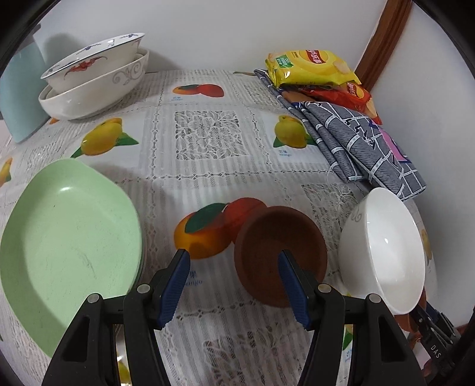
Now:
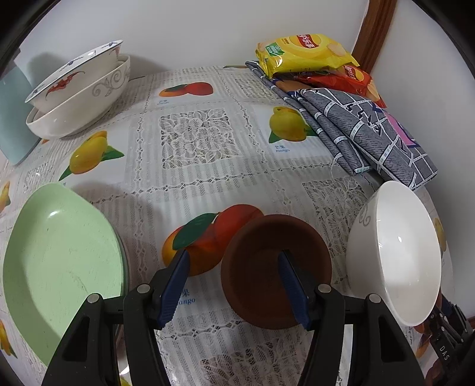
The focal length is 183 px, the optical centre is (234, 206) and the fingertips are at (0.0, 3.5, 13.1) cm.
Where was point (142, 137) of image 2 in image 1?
[157, 129]
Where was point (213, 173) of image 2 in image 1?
[223, 168]
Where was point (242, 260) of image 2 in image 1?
[250, 245]
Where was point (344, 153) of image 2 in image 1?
[340, 162]
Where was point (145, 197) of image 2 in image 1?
[158, 184]
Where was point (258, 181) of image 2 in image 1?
[263, 179]
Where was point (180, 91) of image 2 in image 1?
[193, 90]
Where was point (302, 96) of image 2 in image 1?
[306, 108]
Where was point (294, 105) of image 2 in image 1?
[297, 115]
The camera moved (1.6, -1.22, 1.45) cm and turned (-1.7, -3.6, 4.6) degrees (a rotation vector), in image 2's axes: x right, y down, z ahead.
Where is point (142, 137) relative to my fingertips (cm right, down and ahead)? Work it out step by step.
Match in image 1: (157, 129)
Lens distortion: too large to triangulate
Depth by eye ≈ 17.2 cm
Right of the camera ≈ -10.1 cm
Down from the camera ≈ -7.6 cm
From the fingertips = (right, down, depth) - fingertips = (-10.1, -7.6, 17.2) - (0.0, 3.5, 13.1) = (-10.1, -11.1, 4.1) cm
If I closed now, would that point be between the fingertips? no
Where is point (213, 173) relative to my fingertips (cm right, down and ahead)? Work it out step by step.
Match in image 1: (223, 168)
Lens distortion: small
With the camera's turn undone = (223, 168) rotated by (1.7, 3.6, -4.6) degrees = (231, 163)
Parallax in x = 231 - 213 = 18 px
Pixels from centre = 231 - 234 = -3 px
Depth = (focal length × move right - pixels from centre × move ahead) / parallax = (183 × 1.6 - (-3) × 1.45) / 18 = (292.8 - (-4.35)) / 18 = 297.15 / 18 = 16.5 cm
Right of the camera = (x - centre x) × depth / focal length = (213 - 234) × 16.5 / 183 = -1.9 cm
Down from the camera = (y - centre y) × depth / focal length = (173 - 206) × 16.5 / 183 = -3.0 cm
From the fingertips = (right, down, depth) - fingertips = (-1.9, -3.0, 16.5) - (0.0, 3.5, 13.1) = (-1.9, -6.5, 3.4) cm
If I closed now, would that point be between the fingertips? no
